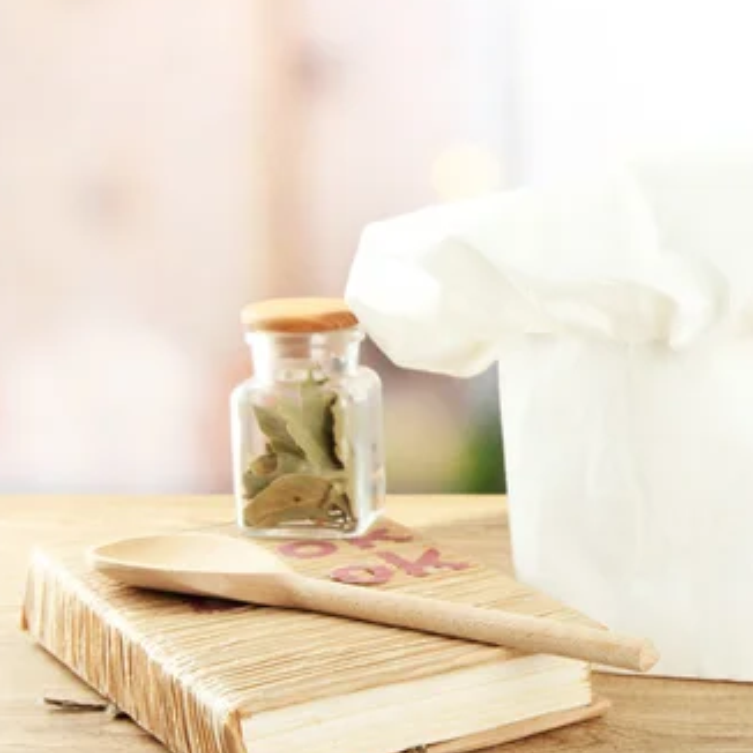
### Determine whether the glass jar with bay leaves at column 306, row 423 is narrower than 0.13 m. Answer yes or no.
yes

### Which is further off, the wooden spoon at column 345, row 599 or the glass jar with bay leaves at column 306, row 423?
the glass jar with bay leaves

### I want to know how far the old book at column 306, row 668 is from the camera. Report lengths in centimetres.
~96.4 cm

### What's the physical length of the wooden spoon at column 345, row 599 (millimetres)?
~232 mm

